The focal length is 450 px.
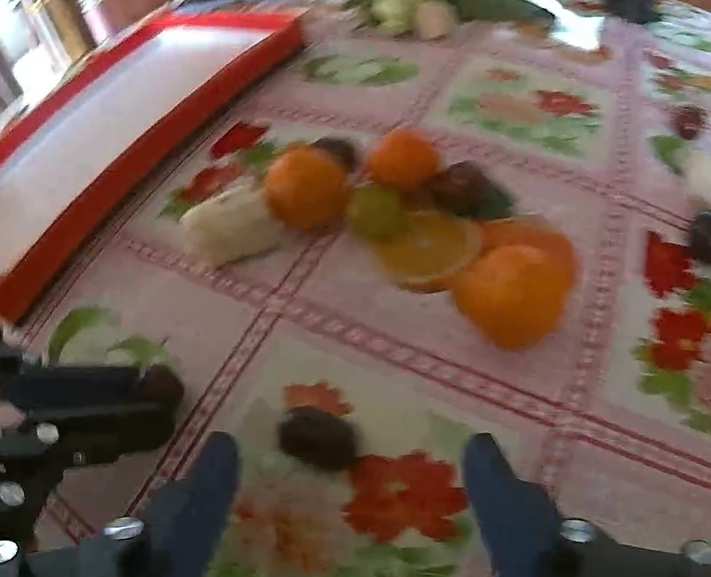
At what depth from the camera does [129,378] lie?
148 millimetres

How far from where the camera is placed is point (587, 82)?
0.26 meters

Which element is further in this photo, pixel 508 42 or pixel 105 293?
pixel 508 42

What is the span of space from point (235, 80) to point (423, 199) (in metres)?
0.16

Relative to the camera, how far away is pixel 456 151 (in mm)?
225

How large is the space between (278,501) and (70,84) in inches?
16.11

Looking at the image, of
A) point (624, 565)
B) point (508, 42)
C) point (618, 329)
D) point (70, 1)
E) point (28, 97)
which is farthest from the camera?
point (28, 97)

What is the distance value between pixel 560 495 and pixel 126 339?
18.6cm

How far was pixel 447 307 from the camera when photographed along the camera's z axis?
0.568 ft

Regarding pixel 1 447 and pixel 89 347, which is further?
pixel 89 347

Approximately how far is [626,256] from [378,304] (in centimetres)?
11.4

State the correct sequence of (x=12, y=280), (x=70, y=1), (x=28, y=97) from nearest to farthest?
(x=12, y=280) → (x=70, y=1) → (x=28, y=97)

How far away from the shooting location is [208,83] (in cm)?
25.1

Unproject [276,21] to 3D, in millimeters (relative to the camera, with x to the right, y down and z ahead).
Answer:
(-62, -216, 314)

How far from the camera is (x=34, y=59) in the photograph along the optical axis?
291.3 cm

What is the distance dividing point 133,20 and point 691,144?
5.823 feet

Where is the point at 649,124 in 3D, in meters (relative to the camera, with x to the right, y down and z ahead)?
(0.188, -0.109, 0.232)

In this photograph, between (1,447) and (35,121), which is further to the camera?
(35,121)

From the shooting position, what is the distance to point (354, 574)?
0.12m

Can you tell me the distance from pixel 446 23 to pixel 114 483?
355 mm

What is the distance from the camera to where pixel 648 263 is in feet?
0.57

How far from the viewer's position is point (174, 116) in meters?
0.24

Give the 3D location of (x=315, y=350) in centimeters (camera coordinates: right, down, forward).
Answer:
(-1.5, 2.3, 16.9)
